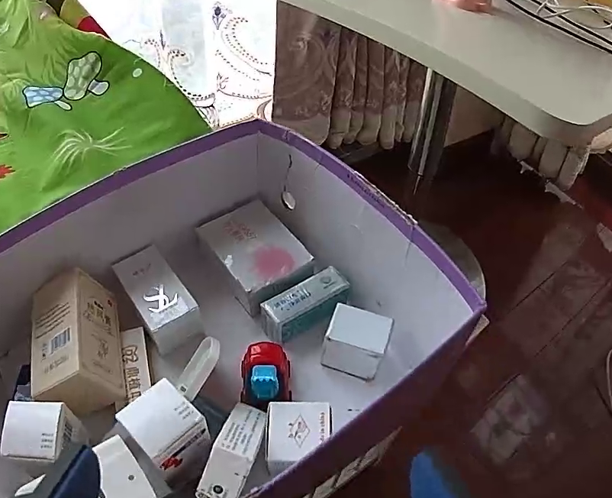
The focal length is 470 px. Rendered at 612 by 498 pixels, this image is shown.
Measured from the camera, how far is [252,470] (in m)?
0.263

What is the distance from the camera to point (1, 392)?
0.307 m

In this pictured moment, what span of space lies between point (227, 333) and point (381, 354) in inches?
5.02

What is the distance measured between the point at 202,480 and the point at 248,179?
0.873 ft

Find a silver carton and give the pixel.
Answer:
(156, 301)

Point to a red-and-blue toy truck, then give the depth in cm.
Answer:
(267, 373), 30.1 cm

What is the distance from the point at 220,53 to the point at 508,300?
35.91 inches

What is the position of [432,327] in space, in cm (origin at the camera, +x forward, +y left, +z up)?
(31.6, -8.8, -5.2)

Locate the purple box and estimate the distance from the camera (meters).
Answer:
[372, 199], 0.329 meters

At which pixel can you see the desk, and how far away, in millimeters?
(517, 53), 337 millimeters

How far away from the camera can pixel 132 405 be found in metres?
0.254

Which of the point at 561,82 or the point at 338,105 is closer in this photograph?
the point at 561,82

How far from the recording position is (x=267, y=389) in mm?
300

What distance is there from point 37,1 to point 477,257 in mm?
1136

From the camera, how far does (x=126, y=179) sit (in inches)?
13.30

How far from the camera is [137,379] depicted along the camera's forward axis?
1.046ft

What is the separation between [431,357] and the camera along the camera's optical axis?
23.8cm

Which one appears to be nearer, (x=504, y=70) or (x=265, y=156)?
(x=504, y=70)

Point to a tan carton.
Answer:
(76, 339)

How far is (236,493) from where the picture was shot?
234mm

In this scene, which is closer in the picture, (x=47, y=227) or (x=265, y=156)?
(x=47, y=227)

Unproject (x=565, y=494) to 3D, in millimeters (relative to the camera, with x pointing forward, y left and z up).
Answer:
(750, -544, -464)
